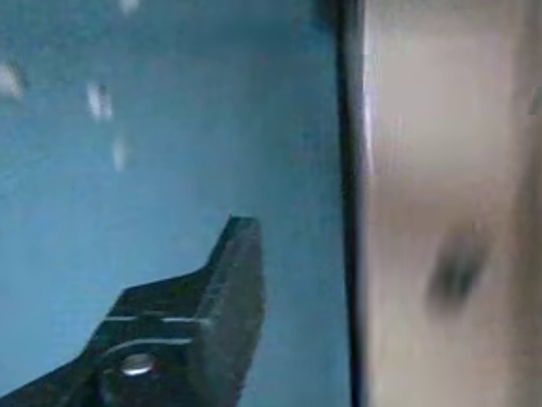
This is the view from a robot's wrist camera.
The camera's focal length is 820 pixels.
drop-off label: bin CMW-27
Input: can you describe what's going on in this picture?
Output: a dark gripper finger reaches in from the lower left over a blue surface with a few blurry whitish spots on it. on the right there's a beige, tan-looking area with a dark smudge, set off by a dark vertical edge. the whole shot is pretty blurry.
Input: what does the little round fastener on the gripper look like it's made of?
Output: shiny metal, by the look of it
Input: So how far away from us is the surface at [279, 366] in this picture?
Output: 327 mm
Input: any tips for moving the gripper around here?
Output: go slowly and keep the finger from scraping the blue surface or bumping the raised-looking edge on the right.
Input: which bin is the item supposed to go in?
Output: bin CMW-27
